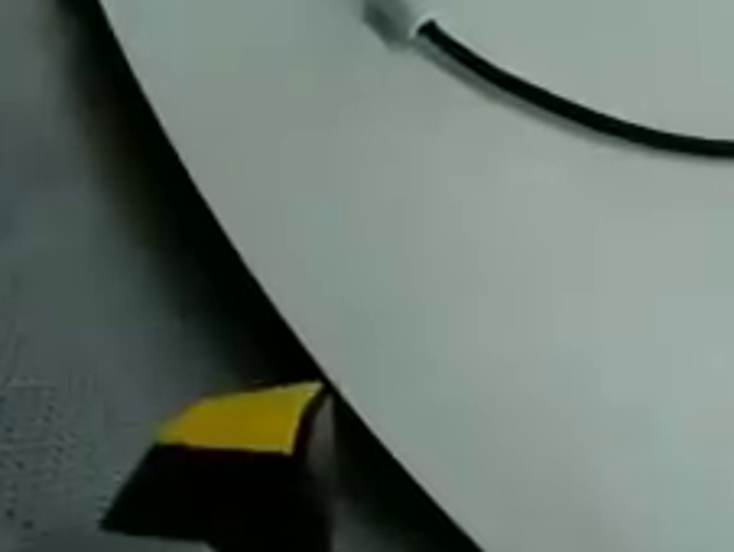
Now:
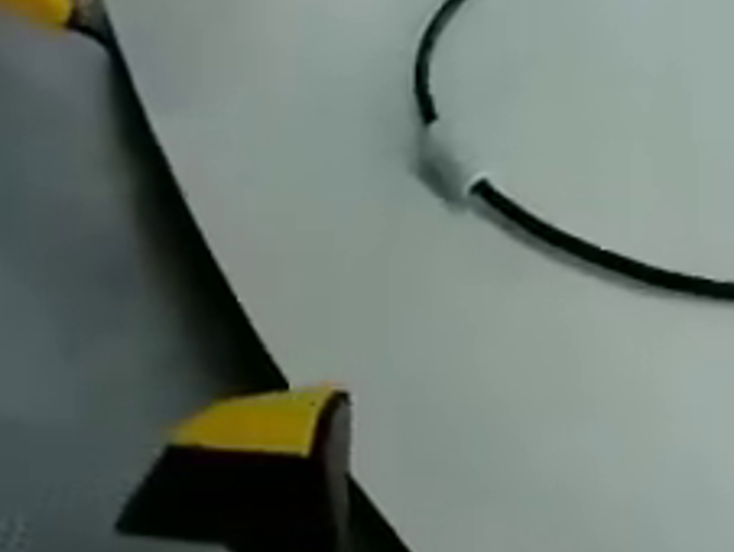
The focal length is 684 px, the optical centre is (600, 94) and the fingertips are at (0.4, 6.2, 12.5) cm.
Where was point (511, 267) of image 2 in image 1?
[453, 106]
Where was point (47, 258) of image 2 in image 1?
out of view
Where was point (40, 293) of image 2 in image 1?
out of view
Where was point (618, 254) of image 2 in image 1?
[566, 100]
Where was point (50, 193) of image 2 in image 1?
out of view
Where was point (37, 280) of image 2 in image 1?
out of view
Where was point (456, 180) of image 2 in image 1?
[403, 21]
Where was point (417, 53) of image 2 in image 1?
out of view
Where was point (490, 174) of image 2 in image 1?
[437, 15]
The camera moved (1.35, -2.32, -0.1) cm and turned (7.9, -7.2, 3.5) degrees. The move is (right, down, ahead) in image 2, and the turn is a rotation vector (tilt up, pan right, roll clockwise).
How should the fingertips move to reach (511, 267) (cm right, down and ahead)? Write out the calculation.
Same point in image 1: (453, 106)
Lens distortion: too large to triangulate
Depth ≈ 25.0 cm
Right of the camera ≈ -3.4 cm
Down from the camera ≈ 6.5 cm
Offset = (right, down, depth) − fingertips = (-3.4, 6.5, 25.0) − (0.4, 6.2, 12.5) = (-3.8, 0.3, 12.5) cm
Would closing now pinch that exact spot? no
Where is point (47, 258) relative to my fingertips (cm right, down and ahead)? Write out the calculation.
Same point in image 1: out of view, so can't triangulate
Depth ≈ 18.7 cm
Right of the camera ≈ -20.6 cm
Down from the camera ≈ 6.1 cm
Offset = (right, down, depth) − fingertips = (-20.6, 6.1, 18.7) − (0.4, 6.2, 12.5) = (-21.0, -0.1, 6.2) cm
Would closing now pinch that exact spot? no
